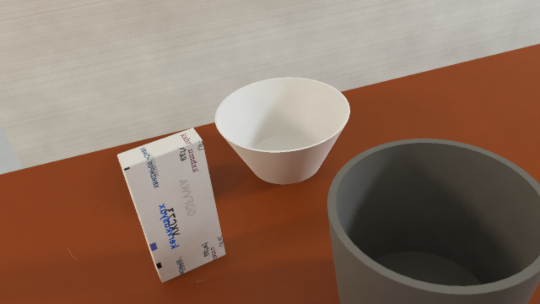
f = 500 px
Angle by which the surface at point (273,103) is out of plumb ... 25°
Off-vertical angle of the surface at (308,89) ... 24°
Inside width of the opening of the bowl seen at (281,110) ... 106 mm
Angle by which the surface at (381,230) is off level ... 85°
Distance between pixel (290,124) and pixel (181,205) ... 171 mm
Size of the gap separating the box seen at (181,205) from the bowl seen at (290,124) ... 49 mm
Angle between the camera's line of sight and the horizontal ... 37°
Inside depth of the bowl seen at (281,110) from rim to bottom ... 46 mm
